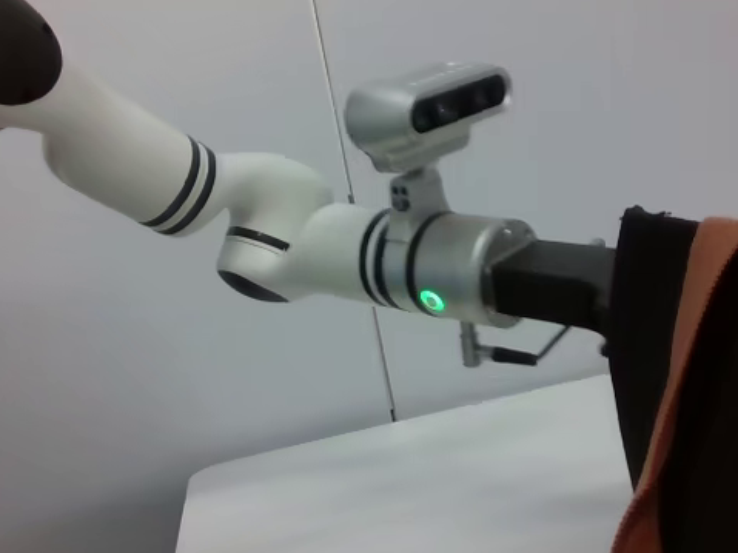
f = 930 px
Has point (218,48) got more than 40 cm of space between it and the camera?
Yep.
Measure the straight-line distance from point (218,48) to point (561,408). (in centimetres) Reply in plain English.
The real-world distance between point (218,48) and point (561,408) is approximately 41.8 cm.
distance from camera to point (117,472) (centimetres)? Reply in plain English.
The estimated depth of point (117,472) from the camera is 82.7 cm.
Can you tell how far point (510,139) is from the camera (centimetres)? Reply in plain English.
Seen from the camera, point (510,139) lies at a depth of 83.4 cm.
